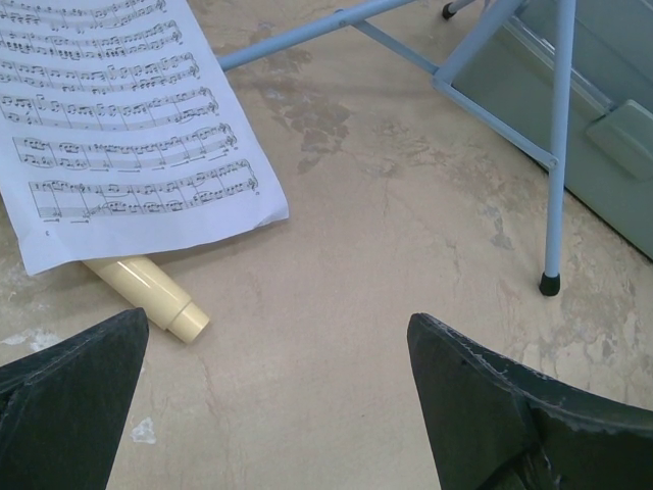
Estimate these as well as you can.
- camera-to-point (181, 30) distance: 0.42 meters.
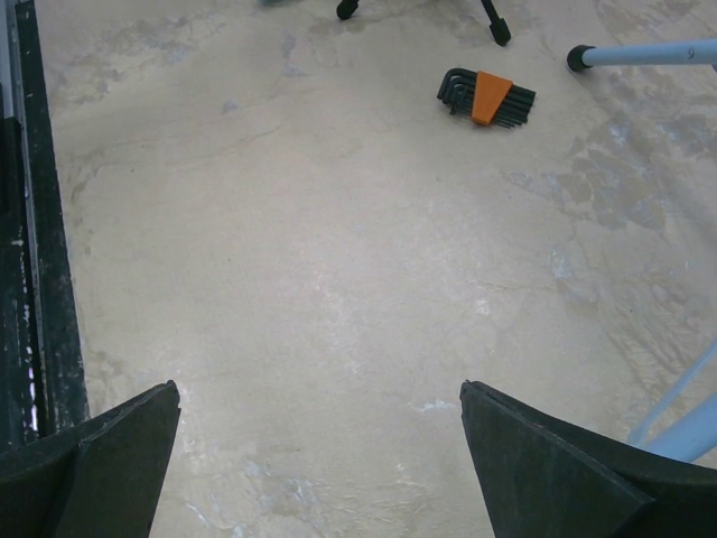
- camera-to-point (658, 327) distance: 0.33 meters.
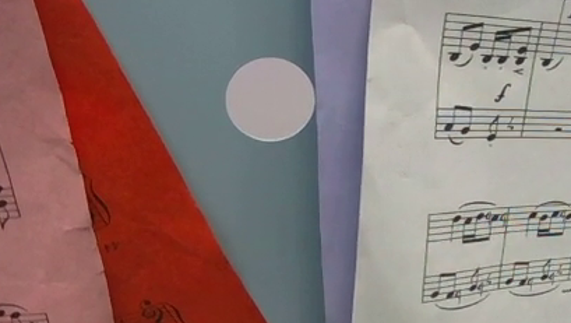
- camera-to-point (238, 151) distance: 0.15 meters.
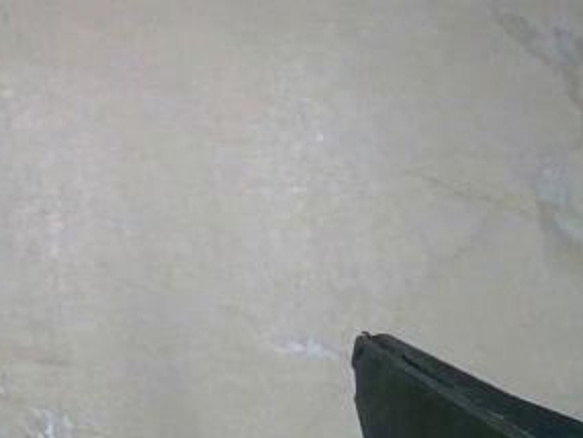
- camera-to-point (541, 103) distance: 0.43 meters.
